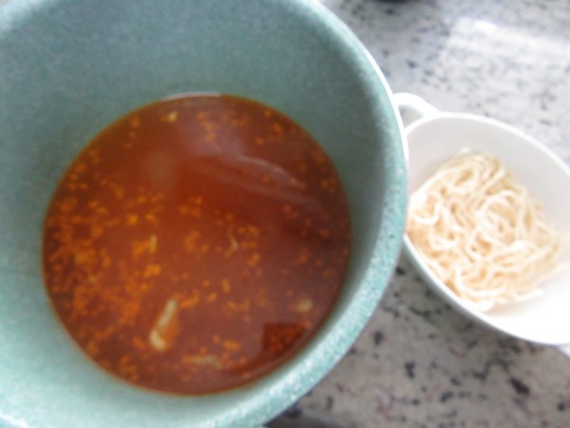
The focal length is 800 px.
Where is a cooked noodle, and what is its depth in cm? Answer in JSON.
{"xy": [483, 232], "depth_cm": 52.3}
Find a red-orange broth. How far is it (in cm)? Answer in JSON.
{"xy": [197, 243], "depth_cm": 51.5}
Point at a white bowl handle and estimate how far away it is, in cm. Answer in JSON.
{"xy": [413, 106], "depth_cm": 52.9}
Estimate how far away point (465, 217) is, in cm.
53.3
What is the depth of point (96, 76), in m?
0.499
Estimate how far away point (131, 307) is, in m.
0.500
